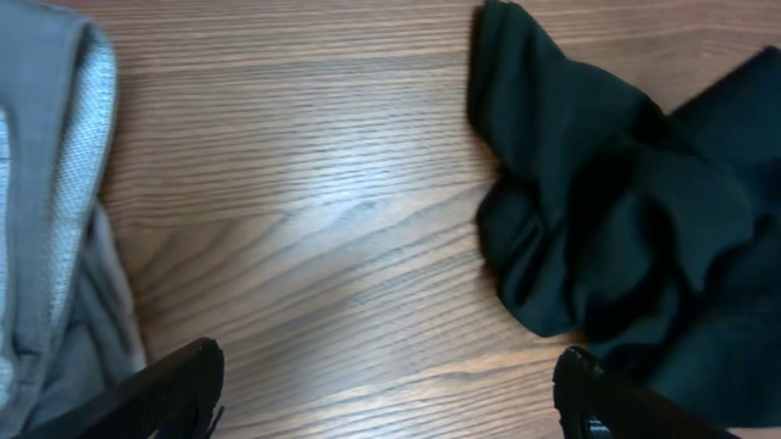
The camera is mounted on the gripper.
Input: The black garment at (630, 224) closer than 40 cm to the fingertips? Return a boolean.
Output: true
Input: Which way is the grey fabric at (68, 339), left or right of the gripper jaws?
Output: Left, I think.
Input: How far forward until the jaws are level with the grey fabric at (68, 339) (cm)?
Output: 5.5 cm more.
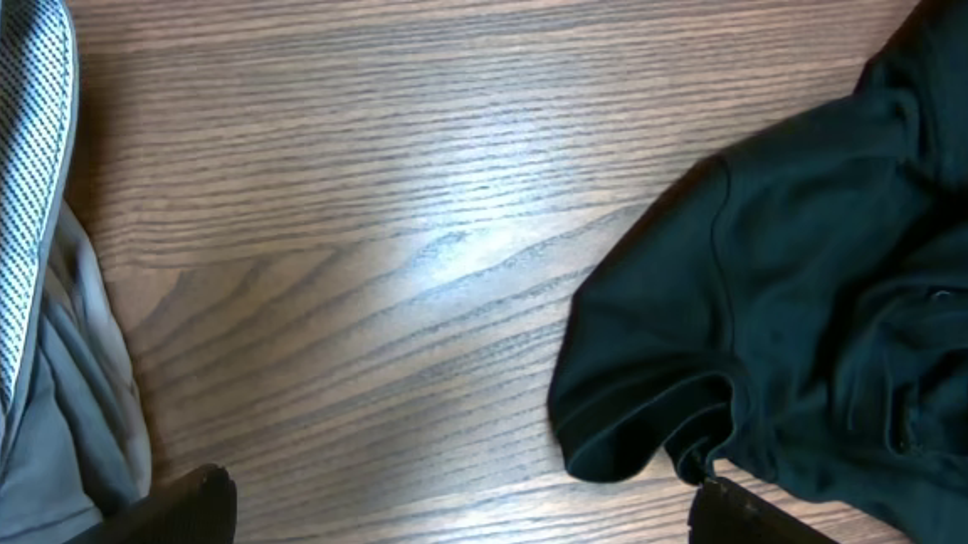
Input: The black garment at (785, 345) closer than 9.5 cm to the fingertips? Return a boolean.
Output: false
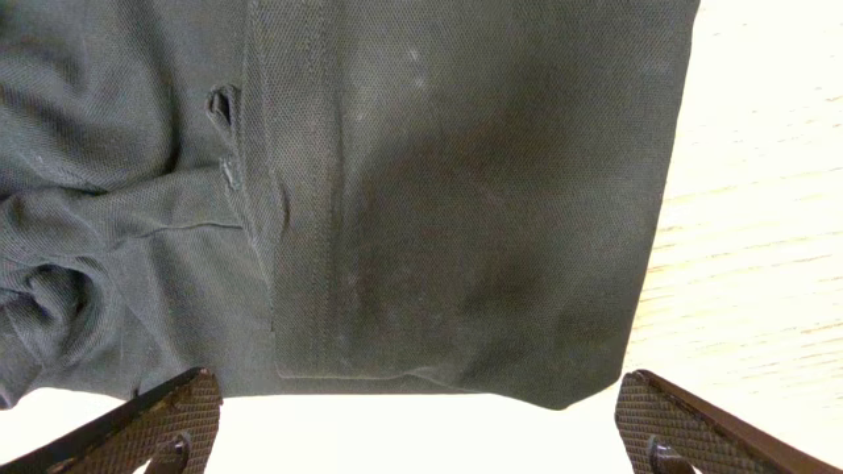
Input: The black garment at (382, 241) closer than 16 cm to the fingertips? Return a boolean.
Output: true
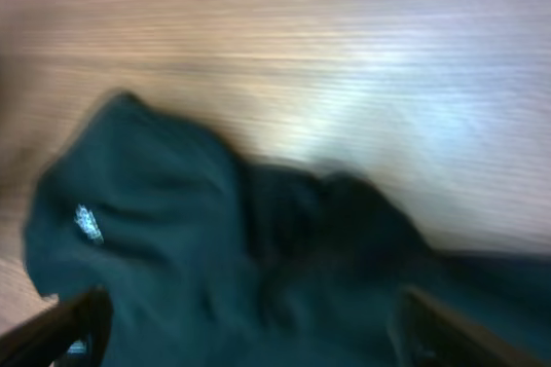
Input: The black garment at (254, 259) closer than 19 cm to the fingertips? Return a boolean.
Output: true
